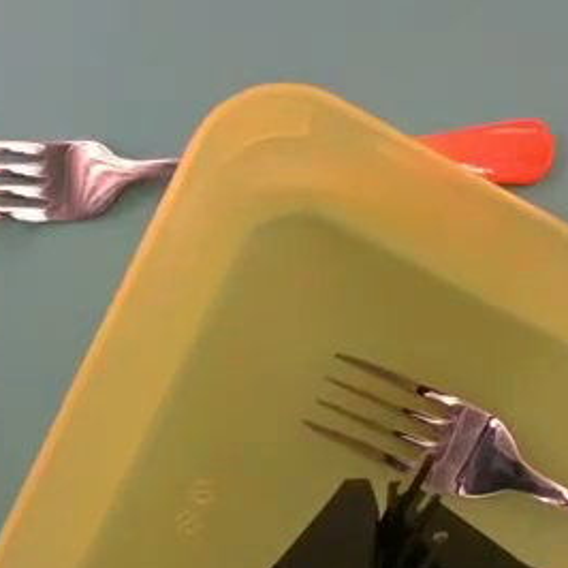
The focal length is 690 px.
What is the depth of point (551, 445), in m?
0.184
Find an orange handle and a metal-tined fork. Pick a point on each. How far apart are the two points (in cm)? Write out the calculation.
Orange handle: pixel (505, 148), depth ≈ 18.0 cm
Metal-tined fork: pixel (443, 428), depth ≈ 18.1 cm
Gap in the image plane ≈ 7.5 cm
Depth gap = 18.1 − 18.0 = 0.1 cm
Total distance = √(gap in the image plane² + depth gap²) = √(7.5² + 0.1²) = 7.5 cm
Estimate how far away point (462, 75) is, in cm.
18.0
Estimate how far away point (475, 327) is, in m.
0.180
